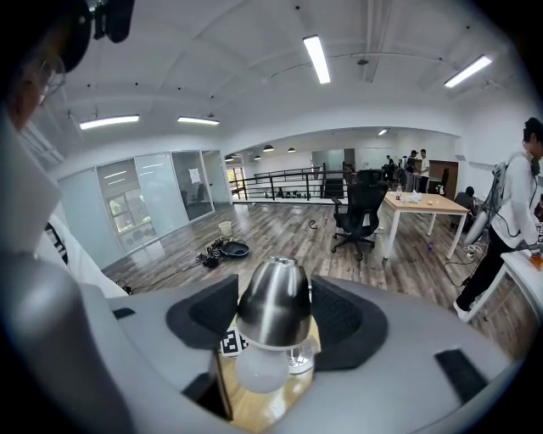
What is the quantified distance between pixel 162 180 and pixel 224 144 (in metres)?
2.800

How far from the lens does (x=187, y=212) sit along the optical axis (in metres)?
3.938

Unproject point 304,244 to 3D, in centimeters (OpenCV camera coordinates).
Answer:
(51.5, 51.1, 207.7)

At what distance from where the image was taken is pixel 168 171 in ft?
10.655

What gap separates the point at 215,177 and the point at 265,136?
8.519ft

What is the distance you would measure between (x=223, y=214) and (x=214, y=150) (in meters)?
2.618

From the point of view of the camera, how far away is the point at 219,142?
465.5 cm

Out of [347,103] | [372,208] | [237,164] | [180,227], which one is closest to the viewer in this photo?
[372,208]

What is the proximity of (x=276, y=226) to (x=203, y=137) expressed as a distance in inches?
169.11

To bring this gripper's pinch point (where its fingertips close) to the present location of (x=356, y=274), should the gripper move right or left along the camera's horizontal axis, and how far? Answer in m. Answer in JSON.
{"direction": "right", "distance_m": 1.011}

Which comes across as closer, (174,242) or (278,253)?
(278,253)

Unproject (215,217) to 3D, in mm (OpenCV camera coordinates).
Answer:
(-1947, 117, 4136)

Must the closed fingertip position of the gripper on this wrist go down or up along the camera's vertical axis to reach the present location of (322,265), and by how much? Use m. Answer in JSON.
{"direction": "down", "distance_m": 0.631}

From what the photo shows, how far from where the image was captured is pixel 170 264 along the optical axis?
1889mm

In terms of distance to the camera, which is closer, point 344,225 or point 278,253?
point 344,225

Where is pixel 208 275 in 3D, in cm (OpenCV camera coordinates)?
(-93.1, 88.9, 161.9)

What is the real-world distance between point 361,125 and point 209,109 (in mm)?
4607

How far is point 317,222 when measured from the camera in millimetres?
2731

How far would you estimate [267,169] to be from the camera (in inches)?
236.09

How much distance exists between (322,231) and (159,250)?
12.075 feet

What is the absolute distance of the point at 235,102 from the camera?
3.331 m

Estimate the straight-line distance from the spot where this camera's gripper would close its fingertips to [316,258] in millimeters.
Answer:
1827

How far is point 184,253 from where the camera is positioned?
2.213 meters

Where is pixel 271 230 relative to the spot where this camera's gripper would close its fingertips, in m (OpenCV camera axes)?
(-0.023, 0.307, 2.584)

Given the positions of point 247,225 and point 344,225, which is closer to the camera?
point 344,225

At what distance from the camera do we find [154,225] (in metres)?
3.002

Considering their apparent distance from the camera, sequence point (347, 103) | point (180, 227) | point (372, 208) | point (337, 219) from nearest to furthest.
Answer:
point (372, 208) < point (337, 219) < point (347, 103) < point (180, 227)
